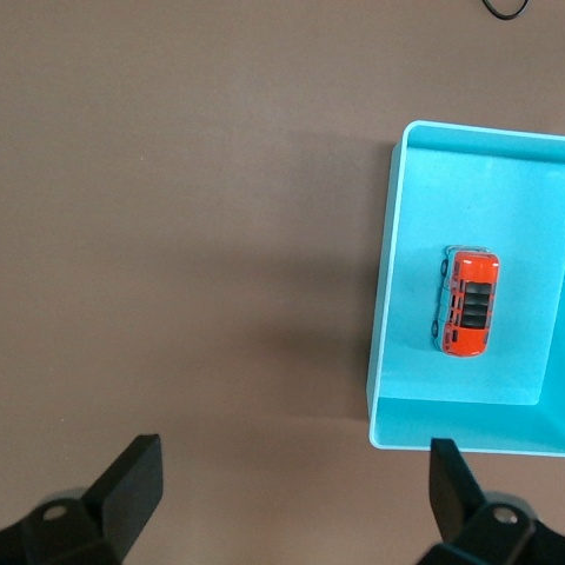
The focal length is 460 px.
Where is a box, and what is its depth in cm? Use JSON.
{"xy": [514, 200], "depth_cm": 51.8}
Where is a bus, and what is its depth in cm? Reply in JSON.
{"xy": [470, 303], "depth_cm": 48.1}
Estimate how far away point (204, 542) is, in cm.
58.7
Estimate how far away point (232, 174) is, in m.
0.499
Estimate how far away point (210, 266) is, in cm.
51.7
